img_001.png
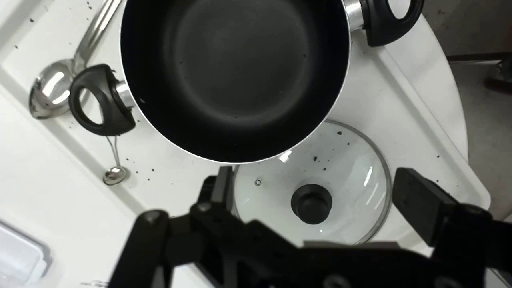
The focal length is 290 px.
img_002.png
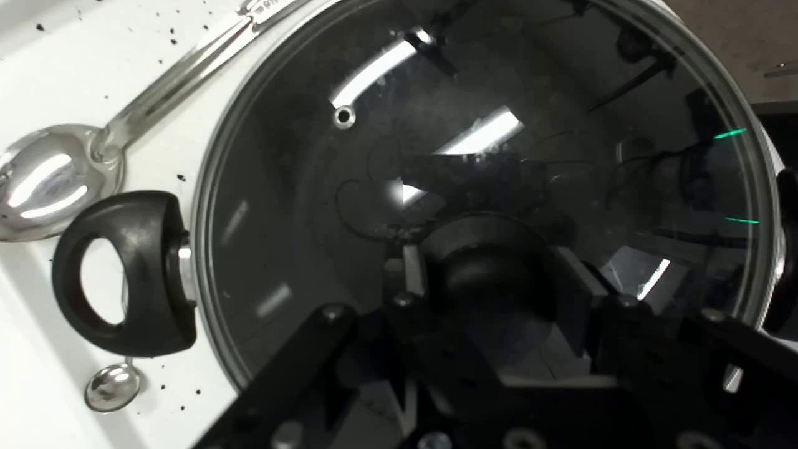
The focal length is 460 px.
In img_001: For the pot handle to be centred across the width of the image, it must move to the right.
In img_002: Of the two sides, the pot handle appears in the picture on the left.
